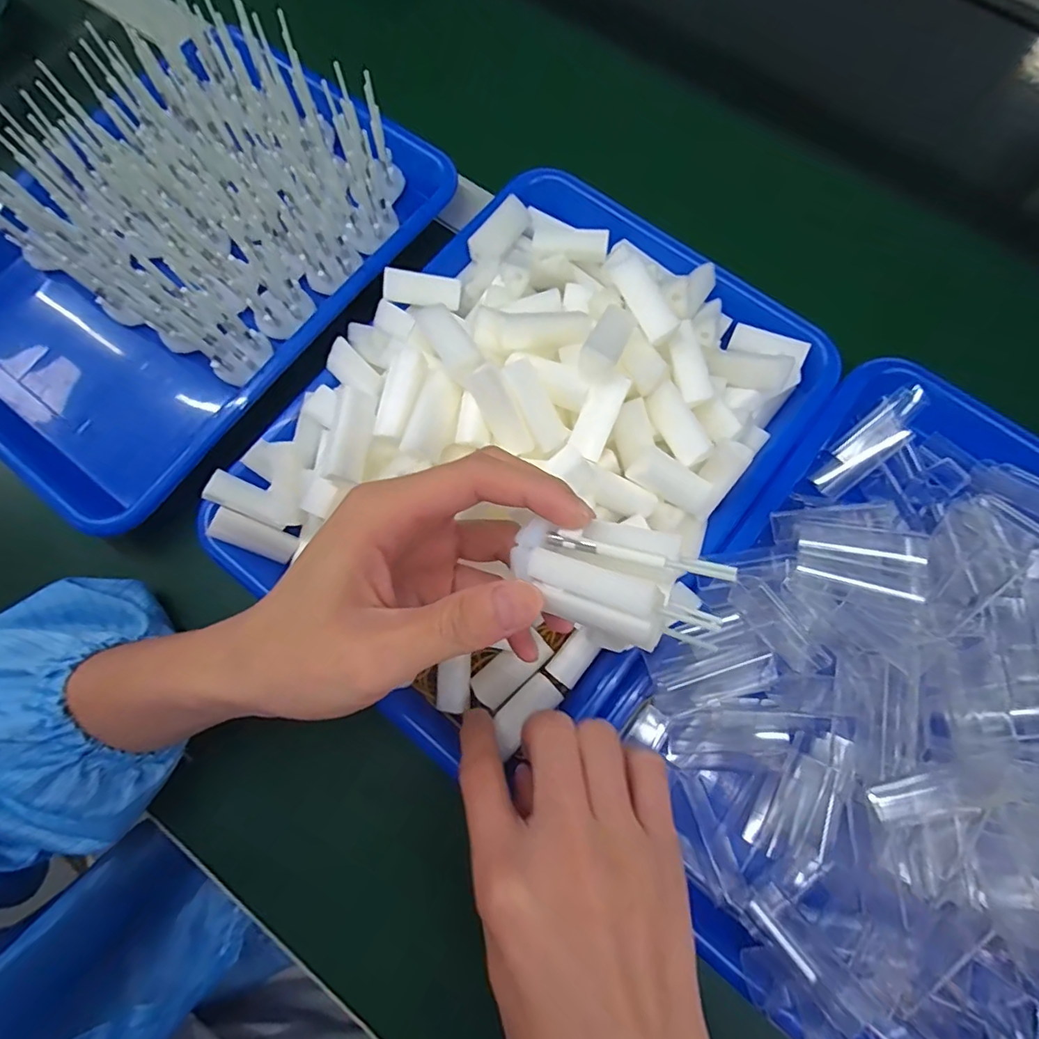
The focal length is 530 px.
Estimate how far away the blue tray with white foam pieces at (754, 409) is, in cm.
28.7
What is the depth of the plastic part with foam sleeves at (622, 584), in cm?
17.9
